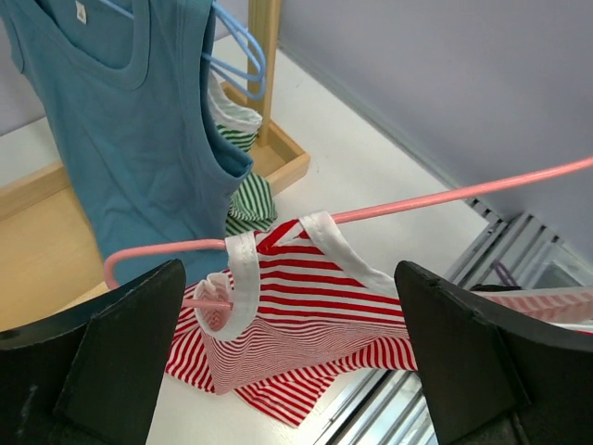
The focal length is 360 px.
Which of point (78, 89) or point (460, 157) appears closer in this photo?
point (78, 89)

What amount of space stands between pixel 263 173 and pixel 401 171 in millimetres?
279

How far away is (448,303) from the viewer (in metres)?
0.101

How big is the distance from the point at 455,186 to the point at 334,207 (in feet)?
0.882

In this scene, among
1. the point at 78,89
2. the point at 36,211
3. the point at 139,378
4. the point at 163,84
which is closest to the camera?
the point at 139,378

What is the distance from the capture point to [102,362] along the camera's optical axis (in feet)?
0.278

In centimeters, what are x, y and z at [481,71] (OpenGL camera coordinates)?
(31.8, 26.7, -62.0)

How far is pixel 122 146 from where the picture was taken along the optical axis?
16.82 inches

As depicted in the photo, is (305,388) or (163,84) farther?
(305,388)

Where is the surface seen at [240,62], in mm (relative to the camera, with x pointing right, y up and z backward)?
(-129, 366, -806)

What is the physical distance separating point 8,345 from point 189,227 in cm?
46.4

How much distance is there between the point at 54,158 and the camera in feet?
2.050

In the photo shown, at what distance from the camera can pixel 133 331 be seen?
10.1 cm

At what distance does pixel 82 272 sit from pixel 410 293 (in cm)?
54.4

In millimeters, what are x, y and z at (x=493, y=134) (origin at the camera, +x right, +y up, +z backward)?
(365, 170, -668)

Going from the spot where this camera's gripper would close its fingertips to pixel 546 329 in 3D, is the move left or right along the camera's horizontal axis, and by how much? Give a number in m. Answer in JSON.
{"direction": "right", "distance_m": 0.059}

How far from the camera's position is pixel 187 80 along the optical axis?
284 mm

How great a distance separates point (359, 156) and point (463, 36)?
26.9 cm

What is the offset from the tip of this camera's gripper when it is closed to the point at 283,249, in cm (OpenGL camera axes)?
(-0.5, 0.9, -1.1)

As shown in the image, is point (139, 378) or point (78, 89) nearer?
point (139, 378)

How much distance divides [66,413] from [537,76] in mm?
705

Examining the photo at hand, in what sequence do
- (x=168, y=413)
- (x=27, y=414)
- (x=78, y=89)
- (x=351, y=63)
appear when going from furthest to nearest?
1. (x=351, y=63)
2. (x=168, y=413)
3. (x=78, y=89)
4. (x=27, y=414)

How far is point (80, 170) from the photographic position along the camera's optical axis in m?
0.471

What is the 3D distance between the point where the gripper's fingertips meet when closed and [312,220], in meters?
0.024

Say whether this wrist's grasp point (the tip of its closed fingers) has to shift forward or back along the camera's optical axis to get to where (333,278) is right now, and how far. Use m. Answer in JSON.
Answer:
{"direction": "forward", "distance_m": 0.029}

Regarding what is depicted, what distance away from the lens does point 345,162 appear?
0.713 meters

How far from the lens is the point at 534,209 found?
0.700m
